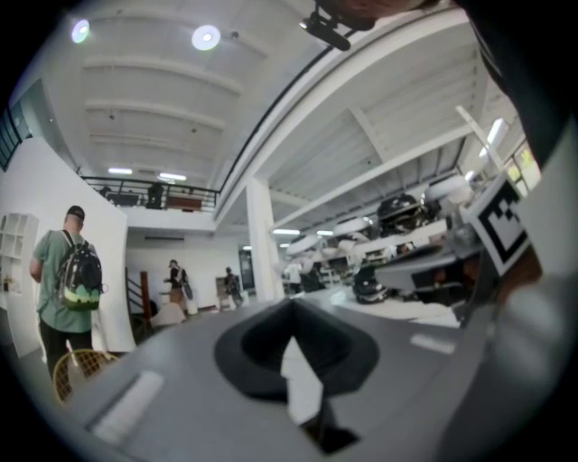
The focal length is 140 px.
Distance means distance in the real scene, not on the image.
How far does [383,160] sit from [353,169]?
624mm

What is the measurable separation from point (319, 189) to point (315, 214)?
5.954ft

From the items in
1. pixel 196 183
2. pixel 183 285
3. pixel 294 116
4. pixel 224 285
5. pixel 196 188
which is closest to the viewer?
pixel 294 116

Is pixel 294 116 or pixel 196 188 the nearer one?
pixel 294 116

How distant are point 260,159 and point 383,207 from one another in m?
1.497

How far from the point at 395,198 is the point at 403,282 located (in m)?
0.763

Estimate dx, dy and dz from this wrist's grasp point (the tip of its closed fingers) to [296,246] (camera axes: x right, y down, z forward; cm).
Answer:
(5.6, 8.3, 109.4)

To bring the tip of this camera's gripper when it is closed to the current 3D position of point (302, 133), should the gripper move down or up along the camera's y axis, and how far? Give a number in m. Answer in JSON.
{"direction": "up", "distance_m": 1.041}

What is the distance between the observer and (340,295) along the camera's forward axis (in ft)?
3.862

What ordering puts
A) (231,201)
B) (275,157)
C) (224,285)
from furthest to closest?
(224,285)
(231,201)
(275,157)

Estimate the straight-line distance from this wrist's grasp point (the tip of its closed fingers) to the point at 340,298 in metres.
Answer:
1.209

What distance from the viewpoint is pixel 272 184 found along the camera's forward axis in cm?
245.4

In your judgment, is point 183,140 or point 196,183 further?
point 196,183

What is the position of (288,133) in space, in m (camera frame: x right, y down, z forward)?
(-0.010, -0.993, 1.188)

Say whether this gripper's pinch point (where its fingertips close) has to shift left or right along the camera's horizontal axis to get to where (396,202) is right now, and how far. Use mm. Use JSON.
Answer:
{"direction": "right", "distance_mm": 591}

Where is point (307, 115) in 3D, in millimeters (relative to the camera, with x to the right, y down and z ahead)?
(161, -1051, 994)

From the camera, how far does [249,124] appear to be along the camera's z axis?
3356 mm

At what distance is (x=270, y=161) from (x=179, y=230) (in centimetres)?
307.9

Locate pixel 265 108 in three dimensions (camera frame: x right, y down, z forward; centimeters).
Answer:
(-67.3, -338.9, 294.5)

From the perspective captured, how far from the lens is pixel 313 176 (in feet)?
7.899

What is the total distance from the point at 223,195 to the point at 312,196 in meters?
1.961

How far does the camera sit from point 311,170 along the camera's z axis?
2.215 meters

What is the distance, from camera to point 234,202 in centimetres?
233.6

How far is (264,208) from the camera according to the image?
5.635ft

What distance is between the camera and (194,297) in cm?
340.0

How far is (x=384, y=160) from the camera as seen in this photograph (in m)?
1.732
